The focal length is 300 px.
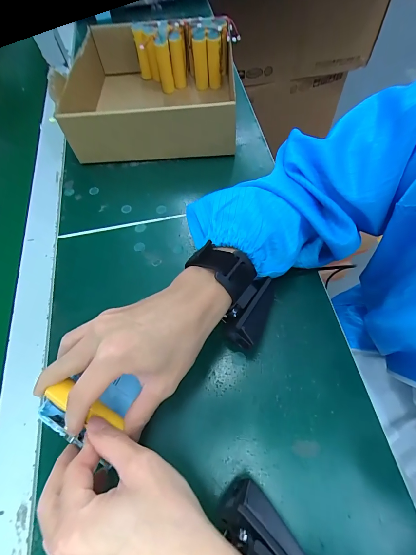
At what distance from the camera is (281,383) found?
0.913 feet

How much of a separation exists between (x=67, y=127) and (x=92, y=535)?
405 millimetres

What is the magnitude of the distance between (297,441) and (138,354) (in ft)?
0.537

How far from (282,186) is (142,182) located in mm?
217

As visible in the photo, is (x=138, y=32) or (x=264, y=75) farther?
(x=264, y=75)

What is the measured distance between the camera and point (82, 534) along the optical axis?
0.493 feet

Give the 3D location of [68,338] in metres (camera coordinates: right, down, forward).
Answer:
(-0.113, 0.049, 0.238)

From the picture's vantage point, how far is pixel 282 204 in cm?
27.5

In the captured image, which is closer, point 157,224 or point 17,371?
point 17,371

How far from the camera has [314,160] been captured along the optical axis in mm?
273

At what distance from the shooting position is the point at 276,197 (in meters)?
0.273

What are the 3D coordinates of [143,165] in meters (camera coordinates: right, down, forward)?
(-0.092, -0.160, 0.421)

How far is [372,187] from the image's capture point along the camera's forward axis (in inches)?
9.81

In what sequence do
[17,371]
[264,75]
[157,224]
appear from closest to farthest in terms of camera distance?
[17,371], [157,224], [264,75]

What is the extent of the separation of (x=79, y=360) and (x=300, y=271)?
0.773ft

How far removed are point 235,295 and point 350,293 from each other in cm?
25.5

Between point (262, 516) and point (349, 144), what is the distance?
0.304 metres

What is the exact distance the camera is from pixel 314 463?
0.249m

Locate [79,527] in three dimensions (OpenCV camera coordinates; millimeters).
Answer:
(-66, 129, 152)

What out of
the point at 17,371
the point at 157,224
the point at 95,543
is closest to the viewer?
the point at 95,543

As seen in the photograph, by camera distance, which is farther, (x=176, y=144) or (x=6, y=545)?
(x=176, y=144)

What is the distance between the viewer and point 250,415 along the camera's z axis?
10.60 inches

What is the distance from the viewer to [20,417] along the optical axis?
0.273 metres
